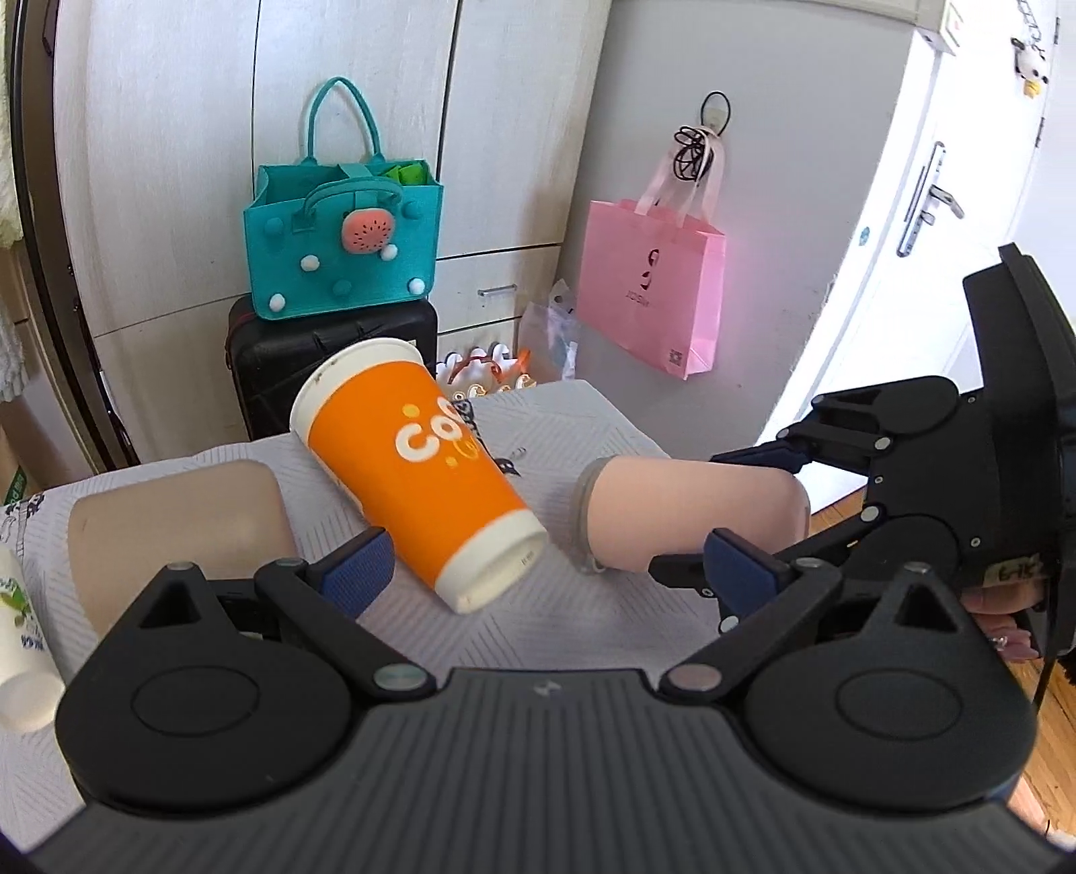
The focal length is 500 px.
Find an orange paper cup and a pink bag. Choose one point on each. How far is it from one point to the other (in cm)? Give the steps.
Orange paper cup: at (371, 414), depth: about 23.5 cm
Pink bag: at (651, 274), depth: about 85.7 cm
Offset in the image plane: about 37.5 cm
Depth offset = 85.7 - 23.5 = 62.2 cm
Total distance = sqrt(offset in the image plane^2 + depth offset^2) = sqrt(37.5^2 + 62.2^2) = 72.6 cm
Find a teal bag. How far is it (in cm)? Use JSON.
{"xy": [341, 234], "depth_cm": 61.6}
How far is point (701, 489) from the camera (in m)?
0.220
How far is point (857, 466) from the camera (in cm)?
18.4
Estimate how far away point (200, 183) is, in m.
0.602
